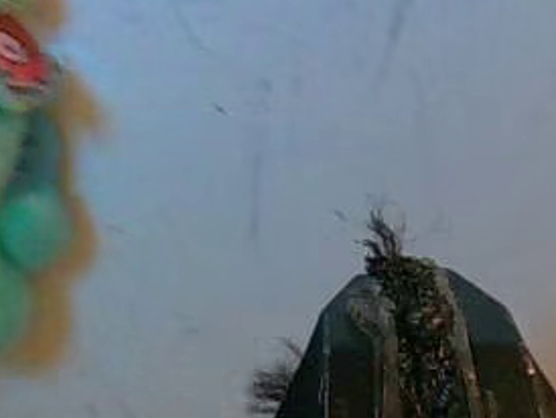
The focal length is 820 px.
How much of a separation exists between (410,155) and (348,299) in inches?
4.08

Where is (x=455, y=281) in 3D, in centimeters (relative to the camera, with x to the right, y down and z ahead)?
(2.2, 0.9, 10.0)

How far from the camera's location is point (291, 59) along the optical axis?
0.197 m

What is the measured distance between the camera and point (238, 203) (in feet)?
0.685

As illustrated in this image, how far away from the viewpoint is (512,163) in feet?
0.625

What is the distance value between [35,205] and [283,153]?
0.216 feet

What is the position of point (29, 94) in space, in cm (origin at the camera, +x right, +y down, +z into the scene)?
(-6.0, -2.8, 20.3)

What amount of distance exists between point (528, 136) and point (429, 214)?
0.030 metres

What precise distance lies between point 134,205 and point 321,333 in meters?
0.129

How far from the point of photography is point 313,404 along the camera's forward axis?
0.084 m

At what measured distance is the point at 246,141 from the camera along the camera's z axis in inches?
8.04

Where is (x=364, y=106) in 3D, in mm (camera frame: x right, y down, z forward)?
(21, -25, 195)

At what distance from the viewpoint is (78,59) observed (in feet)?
0.684

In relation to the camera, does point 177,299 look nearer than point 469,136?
No

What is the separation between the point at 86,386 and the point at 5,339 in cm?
2.5

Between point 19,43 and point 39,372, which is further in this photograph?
point 39,372

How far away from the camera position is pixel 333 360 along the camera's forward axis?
88 millimetres

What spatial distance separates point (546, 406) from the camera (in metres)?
0.083

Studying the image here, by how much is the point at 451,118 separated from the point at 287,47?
4.3cm

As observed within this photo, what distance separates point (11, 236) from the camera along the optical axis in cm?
21.3
